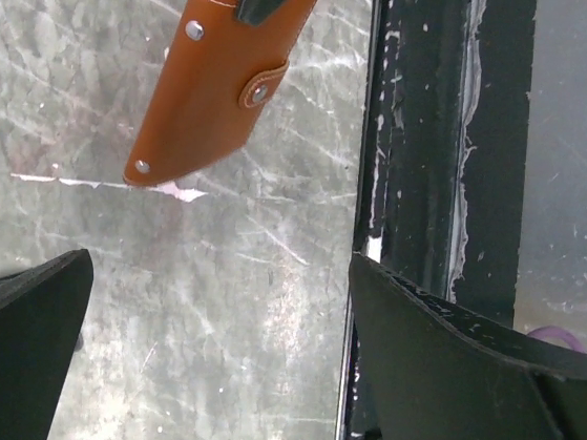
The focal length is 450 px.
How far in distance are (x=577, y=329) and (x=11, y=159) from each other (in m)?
0.413

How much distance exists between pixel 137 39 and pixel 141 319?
17.3cm

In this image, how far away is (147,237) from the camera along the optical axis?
0.272 metres

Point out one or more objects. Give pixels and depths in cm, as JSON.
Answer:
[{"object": "black frame rail", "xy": [413, 166], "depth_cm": 32.6}, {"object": "tan-brown card holder", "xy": [218, 77], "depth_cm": 18.0}]

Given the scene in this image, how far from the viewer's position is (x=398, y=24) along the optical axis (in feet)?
1.051

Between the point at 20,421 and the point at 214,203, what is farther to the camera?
the point at 214,203

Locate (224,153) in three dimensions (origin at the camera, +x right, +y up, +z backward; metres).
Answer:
(-0.038, 0.036, -0.246)

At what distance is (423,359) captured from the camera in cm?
9.5

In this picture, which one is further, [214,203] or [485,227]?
[485,227]

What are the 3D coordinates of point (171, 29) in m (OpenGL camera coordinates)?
(-0.076, 0.119, -0.273)

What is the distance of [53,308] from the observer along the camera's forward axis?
0.113m

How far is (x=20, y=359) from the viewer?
0.314 ft

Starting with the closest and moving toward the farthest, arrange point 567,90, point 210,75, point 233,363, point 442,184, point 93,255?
point 210,75 → point 93,255 → point 233,363 → point 442,184 → point 567,90

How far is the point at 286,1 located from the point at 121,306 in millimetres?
199

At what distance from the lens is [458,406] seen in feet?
0.267

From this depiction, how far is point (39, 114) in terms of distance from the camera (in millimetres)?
251

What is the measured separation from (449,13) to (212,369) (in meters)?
0.293

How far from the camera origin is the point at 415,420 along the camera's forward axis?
0.099m
